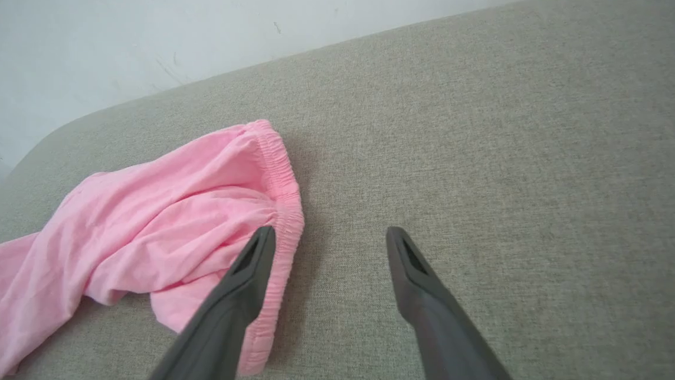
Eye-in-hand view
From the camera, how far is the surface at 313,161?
237 mm
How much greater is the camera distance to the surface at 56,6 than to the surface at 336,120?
264 mm
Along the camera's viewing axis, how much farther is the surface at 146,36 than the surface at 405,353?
420 mm
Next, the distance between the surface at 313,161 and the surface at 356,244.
84 mm
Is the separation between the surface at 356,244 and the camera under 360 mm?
yes
